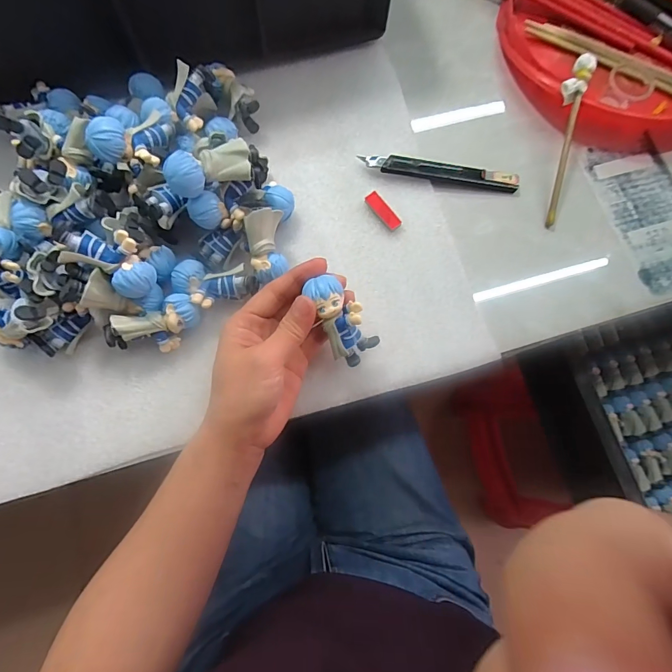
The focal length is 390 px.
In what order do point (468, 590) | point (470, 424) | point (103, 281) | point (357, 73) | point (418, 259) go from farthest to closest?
point (470, 424)
point (468, 590)
point (357, 73)
point (418, 259)
point (103, 281)

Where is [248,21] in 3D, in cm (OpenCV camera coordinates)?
(-7.3, -25.9, 32.3)

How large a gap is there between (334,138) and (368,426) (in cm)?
29.8

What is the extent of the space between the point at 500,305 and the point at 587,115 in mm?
204

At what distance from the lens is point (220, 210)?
28.4 cm

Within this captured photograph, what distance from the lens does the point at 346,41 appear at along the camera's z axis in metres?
0.375

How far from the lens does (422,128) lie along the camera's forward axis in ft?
1.167

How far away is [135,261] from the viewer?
26.2 cm

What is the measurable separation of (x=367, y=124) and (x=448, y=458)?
36.11 inches

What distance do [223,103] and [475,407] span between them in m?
0.814

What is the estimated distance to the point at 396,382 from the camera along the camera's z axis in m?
0.297

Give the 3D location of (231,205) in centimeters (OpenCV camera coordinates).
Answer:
(-7.6, -9.5, 28.6)

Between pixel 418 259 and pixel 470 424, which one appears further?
pixel 470 424

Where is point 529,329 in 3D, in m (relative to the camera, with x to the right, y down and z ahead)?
(0.160, -0.005, 0.323)

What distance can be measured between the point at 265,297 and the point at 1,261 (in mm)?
181

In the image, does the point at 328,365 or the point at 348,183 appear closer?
the point at 328,365

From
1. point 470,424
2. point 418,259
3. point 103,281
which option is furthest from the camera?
point 470,424

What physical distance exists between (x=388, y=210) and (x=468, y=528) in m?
0.962

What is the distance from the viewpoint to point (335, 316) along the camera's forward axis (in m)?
0.254

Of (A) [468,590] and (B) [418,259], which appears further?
(A) [468,590]

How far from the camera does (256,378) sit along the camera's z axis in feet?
0.780

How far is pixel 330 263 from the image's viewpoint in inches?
12.71

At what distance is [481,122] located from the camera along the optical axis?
0.360 m
